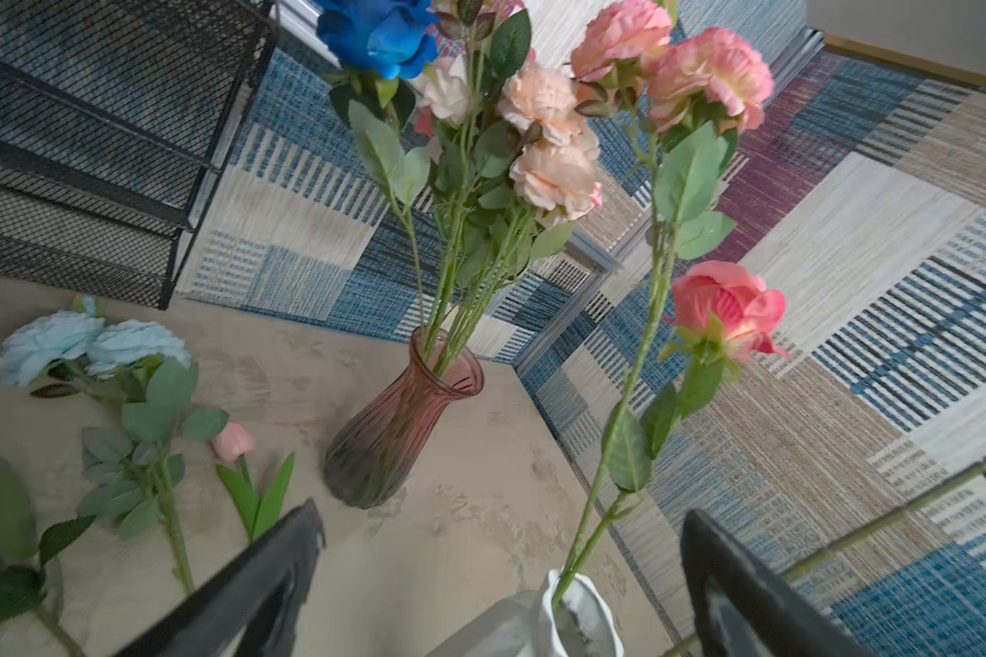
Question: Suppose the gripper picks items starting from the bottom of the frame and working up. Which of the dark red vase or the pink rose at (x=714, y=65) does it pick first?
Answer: the dark red vase

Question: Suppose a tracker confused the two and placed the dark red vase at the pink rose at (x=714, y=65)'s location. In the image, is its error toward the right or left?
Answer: right

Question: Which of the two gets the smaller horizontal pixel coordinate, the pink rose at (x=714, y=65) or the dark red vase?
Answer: the dark red vase

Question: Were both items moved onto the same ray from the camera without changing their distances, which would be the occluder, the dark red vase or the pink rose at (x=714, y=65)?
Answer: the pink rose

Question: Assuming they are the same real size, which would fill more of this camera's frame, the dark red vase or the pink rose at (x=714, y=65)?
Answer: the pink rose

